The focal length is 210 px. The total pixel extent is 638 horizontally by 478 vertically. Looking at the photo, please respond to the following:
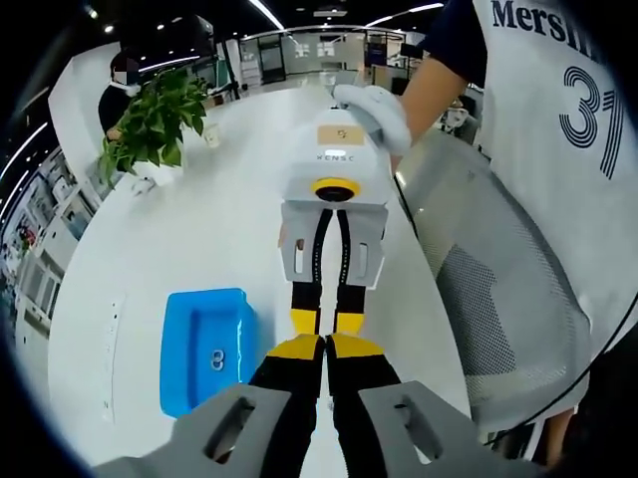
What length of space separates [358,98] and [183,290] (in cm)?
35.6

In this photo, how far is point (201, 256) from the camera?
33.3 cm

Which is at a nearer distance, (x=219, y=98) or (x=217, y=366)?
(x=217, y=366)

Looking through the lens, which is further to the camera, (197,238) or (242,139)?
(242,139)

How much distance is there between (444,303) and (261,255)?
0.993 ft

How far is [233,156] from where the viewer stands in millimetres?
571

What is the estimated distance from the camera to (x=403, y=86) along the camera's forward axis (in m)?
3.716

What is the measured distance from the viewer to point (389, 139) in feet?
0.368

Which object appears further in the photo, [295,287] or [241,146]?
[241,146]

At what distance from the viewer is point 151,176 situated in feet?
1.630

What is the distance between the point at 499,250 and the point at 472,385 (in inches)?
7.69

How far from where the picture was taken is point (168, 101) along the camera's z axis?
35.2 cm

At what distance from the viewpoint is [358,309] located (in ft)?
0.511

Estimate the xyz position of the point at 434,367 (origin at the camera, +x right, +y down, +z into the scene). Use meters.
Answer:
(0.138, 0.157, 0.197)

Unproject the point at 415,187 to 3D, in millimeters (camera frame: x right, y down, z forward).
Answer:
(176, -100, 362)

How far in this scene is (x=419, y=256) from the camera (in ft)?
0.996

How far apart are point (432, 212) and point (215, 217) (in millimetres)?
421

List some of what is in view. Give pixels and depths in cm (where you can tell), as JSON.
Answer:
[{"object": "blue container", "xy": [194, 330], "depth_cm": 24.5}, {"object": "mesh office chair", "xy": [498, 300]}]
